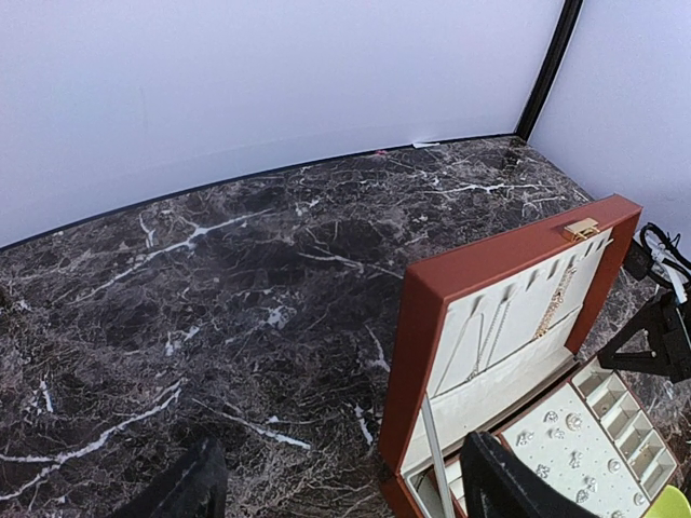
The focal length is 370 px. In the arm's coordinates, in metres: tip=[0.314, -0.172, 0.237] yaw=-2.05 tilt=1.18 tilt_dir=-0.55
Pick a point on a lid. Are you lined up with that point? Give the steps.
Lid: at (502, 308)
Spot straight below the gripper: (302, 514)
Gap right in the picture: about 0.109 m
Gap up in the picture: about 0.101 m
Picture right, in the arm's axes = (cos(yaw), sin(yaw)) = (cos(-2.05), sin(-2.05)) = (-0.461, -0.887)
Picture up, in the arm's axes = (-sin(yaw), cos(yaw)) = (0.887, -0.461)
Move = gap right * picture right + gap up * picture up = 0.109 * (-0.461, -0.887) + 0.101 * (0.887, -0.461) = (0.039, -0.143) m
Goal = tip + move = (0.314, -0.172) + (0.039, -0.143) = (0.353, -0.315) m
Distance to move = sqrt(0.039^2 + (-0.143)^2) = 0.148 m
Lined up (within 0.02 m)? 0.148 >= 0.02, so no
